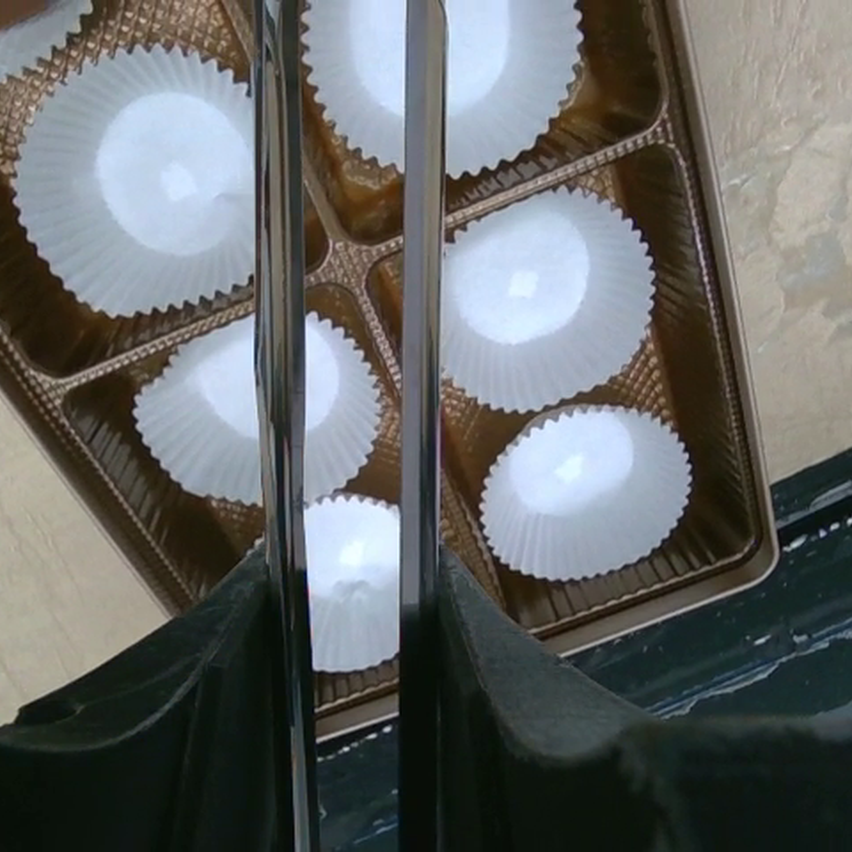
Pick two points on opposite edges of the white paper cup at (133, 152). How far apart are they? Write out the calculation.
Actual span ≈ 7.1 cm
Edges: (131, 52), (137, 313)
Span in pixels = √((137 - 131)² + (313 - 52)²) = 261 px
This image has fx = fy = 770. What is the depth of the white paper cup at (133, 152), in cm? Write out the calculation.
Distance from the camera = focal length × actual span / span in pixels = 770 × 7.1 / 261 = 20.9 cm
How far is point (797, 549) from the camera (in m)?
0.337
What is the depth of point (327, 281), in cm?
21.4
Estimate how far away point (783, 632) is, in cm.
35.8
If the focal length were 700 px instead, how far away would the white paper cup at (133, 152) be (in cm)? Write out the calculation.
Distance from the camera = focal length × actual span / span in pixels = 700 × 7.1 / 261 = 19.0 cm
